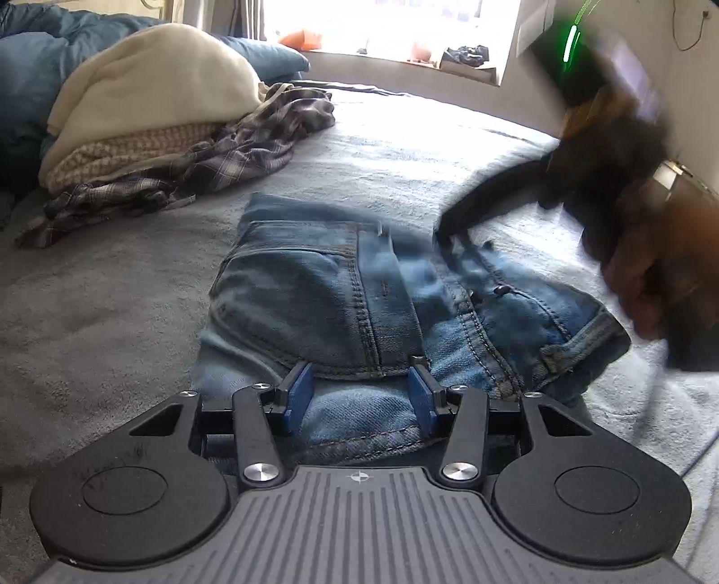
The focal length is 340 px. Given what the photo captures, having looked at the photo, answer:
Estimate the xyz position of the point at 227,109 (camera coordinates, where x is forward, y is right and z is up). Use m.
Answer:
(0.430, -0.205, 0.289)

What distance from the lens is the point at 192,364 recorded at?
18.0cm

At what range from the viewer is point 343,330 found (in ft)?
0.488

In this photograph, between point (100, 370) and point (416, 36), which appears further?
point (416, 36)

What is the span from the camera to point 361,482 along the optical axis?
0.061 m

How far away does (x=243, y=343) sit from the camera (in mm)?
147

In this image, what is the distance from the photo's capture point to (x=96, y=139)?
0.292 metres

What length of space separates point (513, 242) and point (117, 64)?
0.590 m

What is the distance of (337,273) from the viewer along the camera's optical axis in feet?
0.529

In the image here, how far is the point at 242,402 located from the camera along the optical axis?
3.55 inches

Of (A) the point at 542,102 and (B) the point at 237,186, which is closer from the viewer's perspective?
(B) the point at 237,186

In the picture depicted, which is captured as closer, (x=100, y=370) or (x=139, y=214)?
(x=100, y=370)

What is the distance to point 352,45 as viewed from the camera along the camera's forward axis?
1765mm

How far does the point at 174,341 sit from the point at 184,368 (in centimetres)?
2.4

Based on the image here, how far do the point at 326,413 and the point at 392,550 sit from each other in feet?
0.286

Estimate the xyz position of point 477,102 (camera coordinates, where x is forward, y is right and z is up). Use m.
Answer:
(1.539, 0.644, 1.068)

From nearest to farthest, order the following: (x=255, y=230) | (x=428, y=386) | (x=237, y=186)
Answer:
(x=428, y=386) < (x=255, y=230) < (x=237, y=186)

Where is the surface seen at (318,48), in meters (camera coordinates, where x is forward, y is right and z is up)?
(1.559, -0.245, 1.454)

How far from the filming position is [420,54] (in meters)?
1.668

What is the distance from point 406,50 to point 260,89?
1781 millimetres

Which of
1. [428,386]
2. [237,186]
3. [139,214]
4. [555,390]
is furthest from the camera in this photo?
[237,186]

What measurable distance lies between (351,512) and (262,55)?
1104mm

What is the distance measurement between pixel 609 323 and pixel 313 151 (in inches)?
17.44
